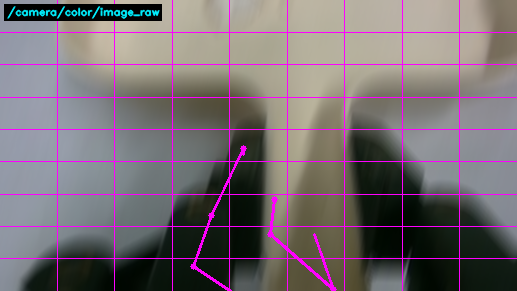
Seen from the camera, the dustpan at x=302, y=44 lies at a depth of 118 millimeters.
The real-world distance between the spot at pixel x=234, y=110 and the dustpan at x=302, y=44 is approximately 38 millimeters.
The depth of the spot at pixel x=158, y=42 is 126 millimeters.
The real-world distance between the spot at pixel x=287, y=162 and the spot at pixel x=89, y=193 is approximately 89 millimeters.
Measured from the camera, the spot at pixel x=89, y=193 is 139 millimeters away.
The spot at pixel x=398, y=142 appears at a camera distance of 135 millimeters.
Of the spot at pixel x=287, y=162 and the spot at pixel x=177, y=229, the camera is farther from the spot at pixel x=287, y=162.
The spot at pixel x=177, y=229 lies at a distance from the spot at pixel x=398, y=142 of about 104 millimeters.
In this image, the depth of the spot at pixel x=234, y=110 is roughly 135 millimeters.
